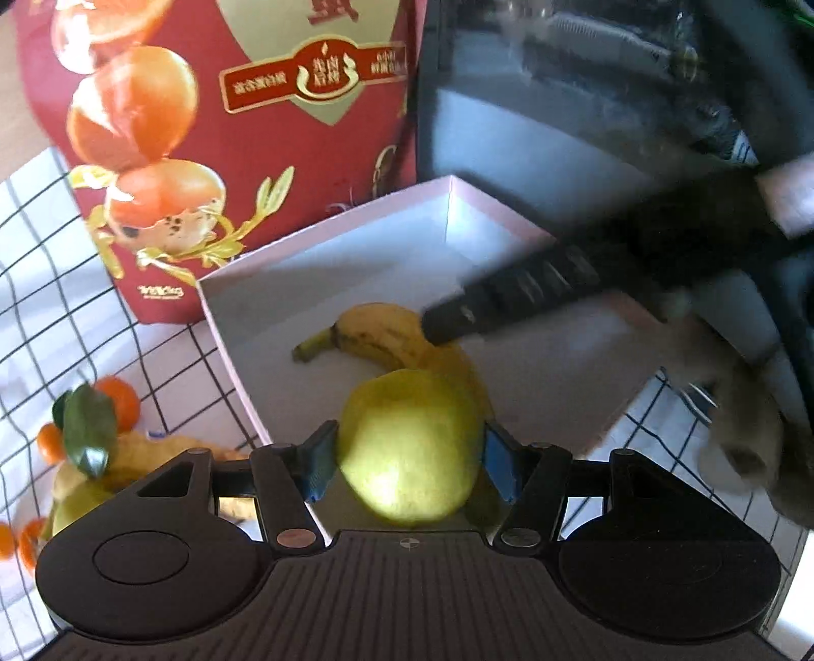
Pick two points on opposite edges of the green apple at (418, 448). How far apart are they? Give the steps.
Actual span ≈ 4.9 cm
Opposite edges: (338, 437), (481, 457)
Span in the image = √((481 − 338)² + (457 − 437)²) = 144 px
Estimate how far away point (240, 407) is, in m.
0.219
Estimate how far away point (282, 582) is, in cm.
4.8
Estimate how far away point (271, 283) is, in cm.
22.6
